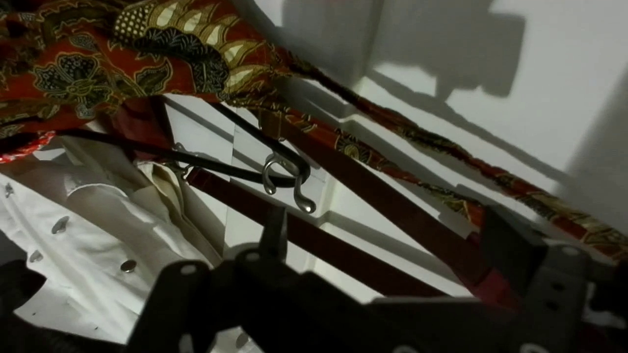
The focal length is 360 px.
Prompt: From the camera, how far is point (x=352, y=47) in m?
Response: 0.293

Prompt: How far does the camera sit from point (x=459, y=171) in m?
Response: 0.274

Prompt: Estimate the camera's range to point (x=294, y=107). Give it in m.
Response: 0.344

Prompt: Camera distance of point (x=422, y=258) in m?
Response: 0.320

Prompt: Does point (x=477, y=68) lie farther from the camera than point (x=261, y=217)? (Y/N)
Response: N

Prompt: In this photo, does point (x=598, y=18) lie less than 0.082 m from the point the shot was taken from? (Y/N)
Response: N

